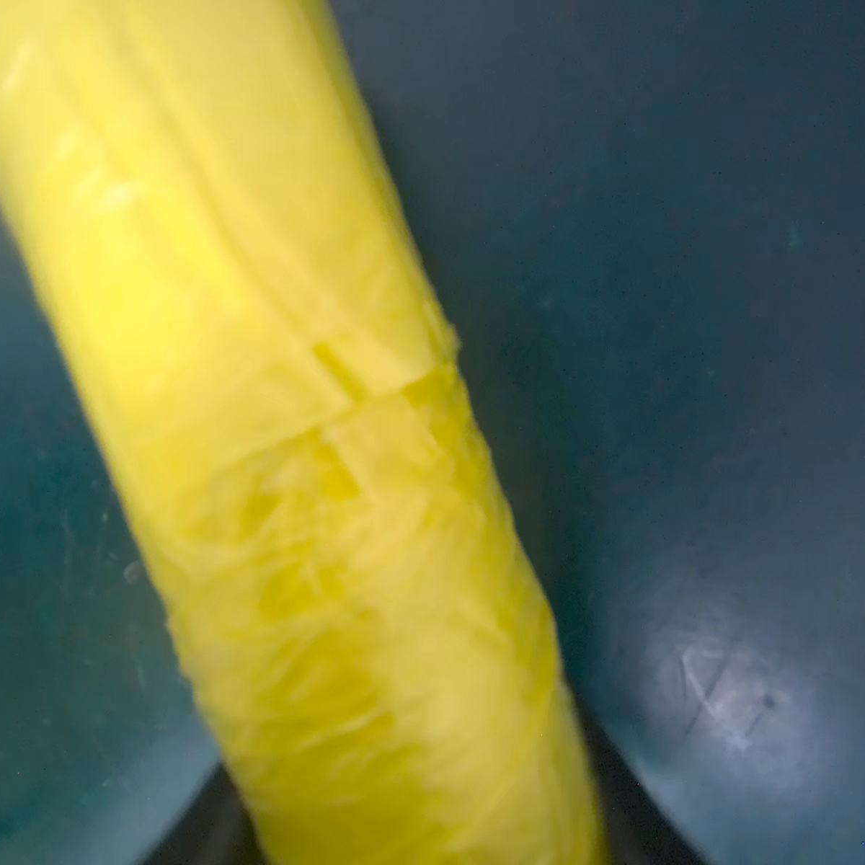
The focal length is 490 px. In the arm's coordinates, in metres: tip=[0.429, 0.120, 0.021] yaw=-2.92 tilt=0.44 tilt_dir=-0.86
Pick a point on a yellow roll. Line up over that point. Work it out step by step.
Yellow roll: at (175, 136)
Going straight down, the gripper lands at: (418, 673)
Error right in the picture: about -0.018 m
Error up in the picture: about 0.083 m
Picture right, in the arm's axes = (cos(yaw), sin(yaw)) = (cos(-2.92), sin(-2.92)) = (-0.976, -0.220)
Picture up, in the arm's axes = (-sin(yaw), cos(yaw)) = (0.220, -0.976)
Move = error right * picture right + error up * picture up = -0.018 * (-0.976, -0.220) + 0.083 * (0.220, -0.976) = (0.036, -0.077) m
Goal = tip + move = (0.429, 0.120) + (0.036, -0.077) = (0.465, 0.043) m
Distance to move = sqrt(0.036^2 + (-0.077)^2) = 0.085 m
Lined up already (within 0.02 m)? 0.085 >= 0.02, so no
